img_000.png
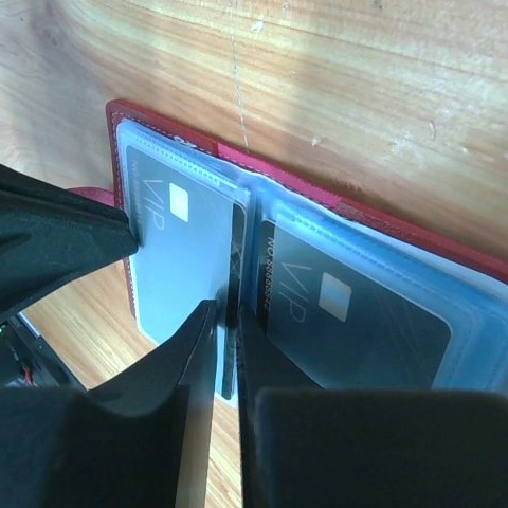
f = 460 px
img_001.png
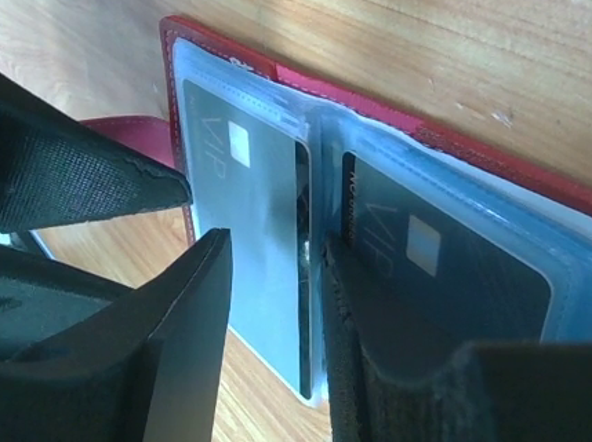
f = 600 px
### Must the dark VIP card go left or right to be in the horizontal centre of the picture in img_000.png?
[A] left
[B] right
A

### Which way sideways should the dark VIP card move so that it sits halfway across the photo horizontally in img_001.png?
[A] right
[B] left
B

